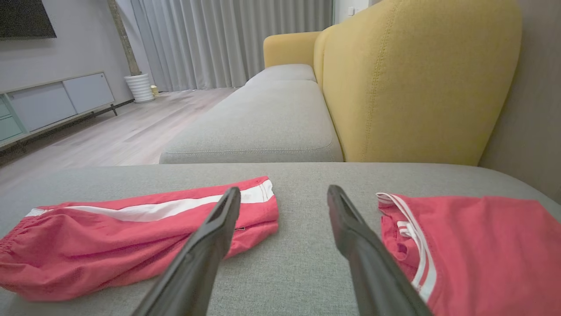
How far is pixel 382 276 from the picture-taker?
0.063m

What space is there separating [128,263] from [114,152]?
5.715 feet

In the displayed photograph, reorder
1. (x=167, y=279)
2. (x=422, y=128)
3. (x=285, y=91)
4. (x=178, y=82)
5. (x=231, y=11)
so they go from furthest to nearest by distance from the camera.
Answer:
1. (x=178, y=82)
2. (x=231, y=11)
3. (x=285, y=91)
4. (x=422, y=128)
5. (x=167, y=279)

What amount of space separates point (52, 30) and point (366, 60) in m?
3.214

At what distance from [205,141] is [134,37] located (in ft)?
12.863

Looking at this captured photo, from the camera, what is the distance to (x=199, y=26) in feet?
10.780

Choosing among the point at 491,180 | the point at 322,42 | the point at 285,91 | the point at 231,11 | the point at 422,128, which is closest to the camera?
the point at 491,180

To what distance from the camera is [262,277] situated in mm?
219

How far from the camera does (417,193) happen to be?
325 mm

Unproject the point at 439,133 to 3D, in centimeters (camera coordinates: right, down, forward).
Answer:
(35.5, -9.4, 47.5)

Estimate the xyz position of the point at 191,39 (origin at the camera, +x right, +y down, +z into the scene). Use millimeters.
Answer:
(-1428, -2170, 3391)

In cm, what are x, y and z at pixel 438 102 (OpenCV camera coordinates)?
(32.7, -15.3, 44.1)

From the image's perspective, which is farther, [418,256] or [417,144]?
[417,144]

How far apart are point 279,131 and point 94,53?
10.839 feet

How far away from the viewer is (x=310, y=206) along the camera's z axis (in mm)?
305

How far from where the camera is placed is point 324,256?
9.21 inches

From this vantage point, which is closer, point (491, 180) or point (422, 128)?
point (491, 180)

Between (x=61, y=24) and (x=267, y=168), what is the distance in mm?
3345

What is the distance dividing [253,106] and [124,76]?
3247 millimetres

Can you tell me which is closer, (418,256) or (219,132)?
(418,256)

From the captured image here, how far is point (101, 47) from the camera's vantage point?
2.667m

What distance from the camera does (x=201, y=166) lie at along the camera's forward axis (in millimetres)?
462

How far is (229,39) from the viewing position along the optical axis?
10.913 feet
